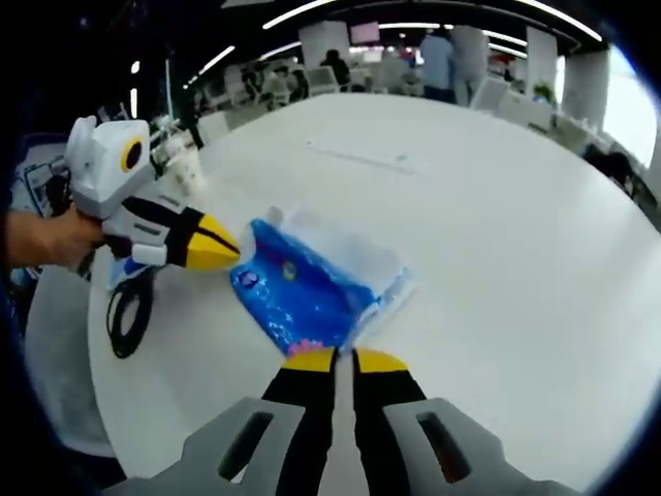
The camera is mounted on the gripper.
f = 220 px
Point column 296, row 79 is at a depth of 2.755 meters.
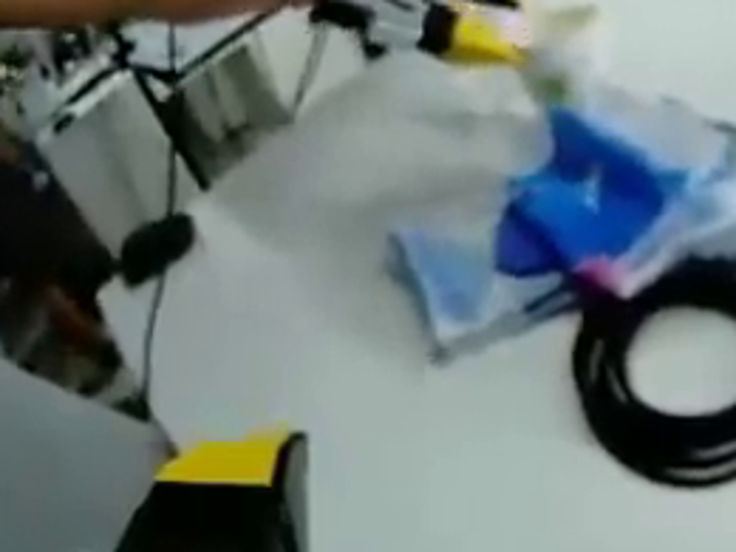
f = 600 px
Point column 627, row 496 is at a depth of 0.219 meters.
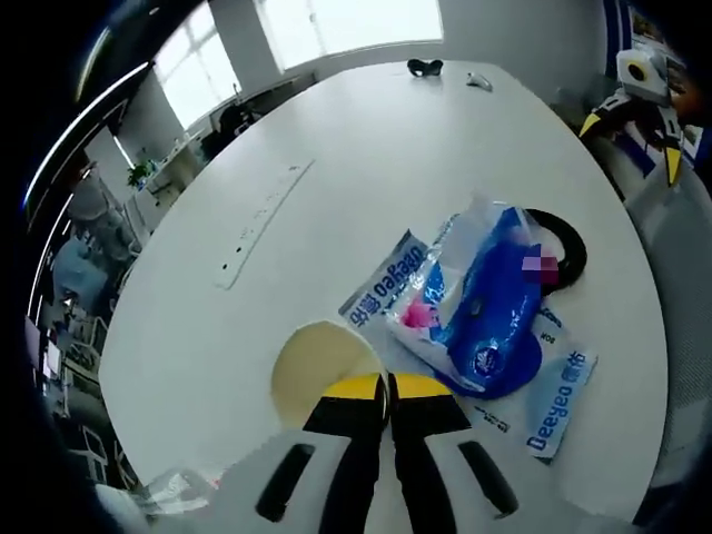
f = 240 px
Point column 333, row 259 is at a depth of 0.257 meters.
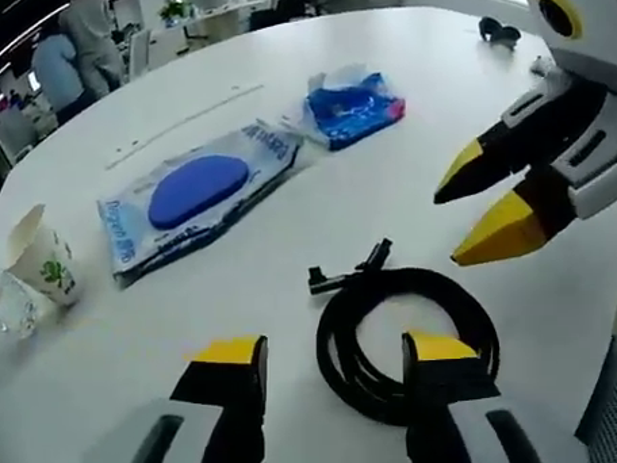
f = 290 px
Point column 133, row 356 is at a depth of 0.171 meters.
